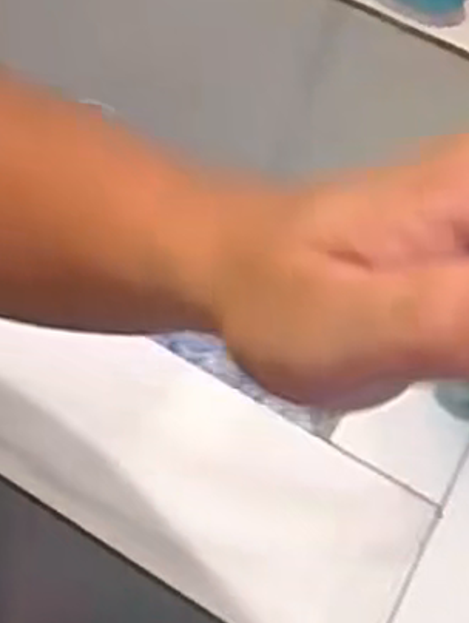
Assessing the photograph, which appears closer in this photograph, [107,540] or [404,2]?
[107,540]

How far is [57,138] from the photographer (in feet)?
1.131

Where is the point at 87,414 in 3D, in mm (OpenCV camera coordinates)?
(-90, 62, 650)

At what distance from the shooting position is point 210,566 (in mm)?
607

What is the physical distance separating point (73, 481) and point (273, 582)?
0.126m

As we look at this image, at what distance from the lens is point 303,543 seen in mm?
618

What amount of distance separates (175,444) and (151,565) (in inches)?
2.80

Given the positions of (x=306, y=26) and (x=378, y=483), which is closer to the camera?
(x=378, y=483)

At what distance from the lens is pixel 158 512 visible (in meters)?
0.618

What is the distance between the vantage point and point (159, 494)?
624 mm

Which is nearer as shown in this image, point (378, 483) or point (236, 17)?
point (378, 483)

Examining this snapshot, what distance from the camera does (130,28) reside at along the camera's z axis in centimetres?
101.7

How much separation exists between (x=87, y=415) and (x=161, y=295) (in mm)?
357

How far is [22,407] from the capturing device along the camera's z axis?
0.642m

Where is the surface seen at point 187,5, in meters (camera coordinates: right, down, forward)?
(-0.044, -0.294, 0.984)

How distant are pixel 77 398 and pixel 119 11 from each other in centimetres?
49.9

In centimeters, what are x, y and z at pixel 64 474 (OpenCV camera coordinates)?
(-10.0, 9.4, 62.5)

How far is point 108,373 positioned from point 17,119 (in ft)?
1.072

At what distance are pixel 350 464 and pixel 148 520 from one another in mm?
129

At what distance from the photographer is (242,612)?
60.0 cm

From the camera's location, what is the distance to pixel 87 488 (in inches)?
24.52
